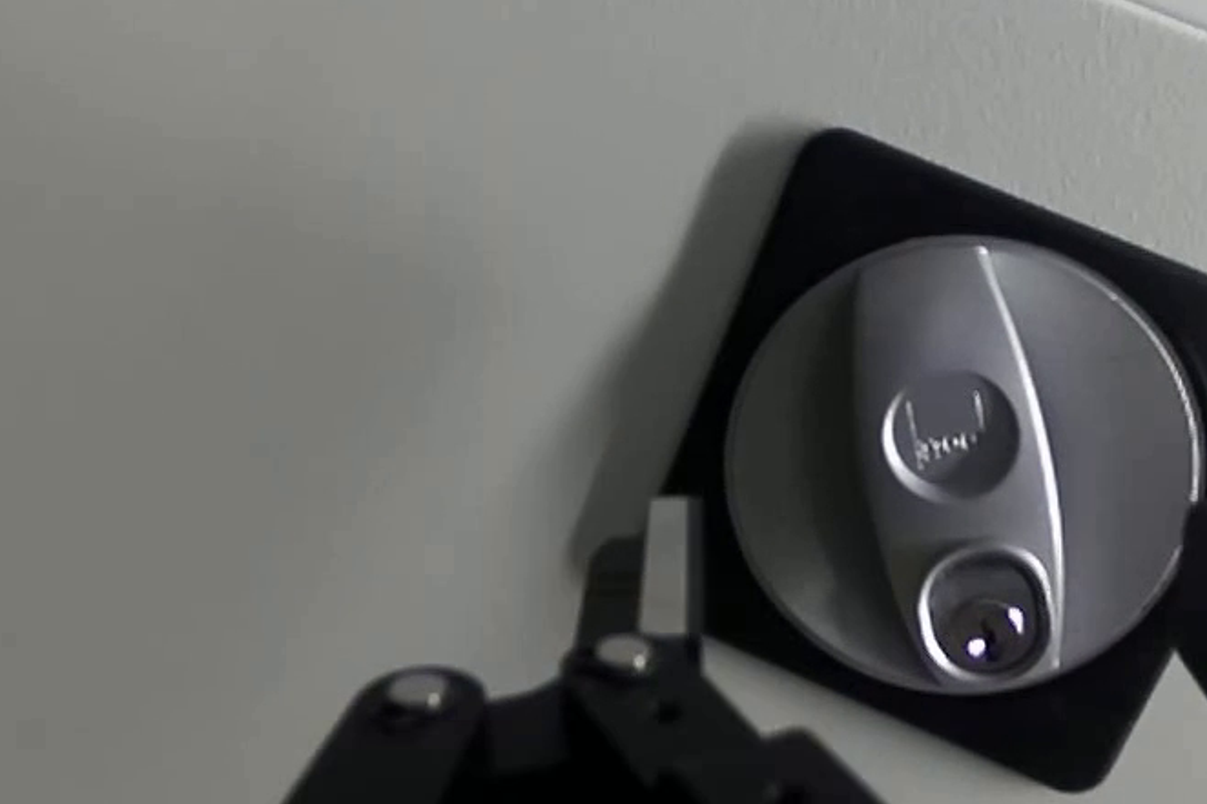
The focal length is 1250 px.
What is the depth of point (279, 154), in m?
0.232
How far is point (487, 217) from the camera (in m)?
0.229
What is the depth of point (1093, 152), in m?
0.215
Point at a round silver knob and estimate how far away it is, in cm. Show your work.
Pixel: (965, 467)
Edges: (888, 685), (1031, 246)
Size in pixels = sqrt((1031 - 888)^2 + (685 - 246)^2) = 462 px
Actual size ≈ 8.2 cm
Depth = focal length * actual size / size in pixels = 1250 * 8.2 / 462 = 22.2 cm
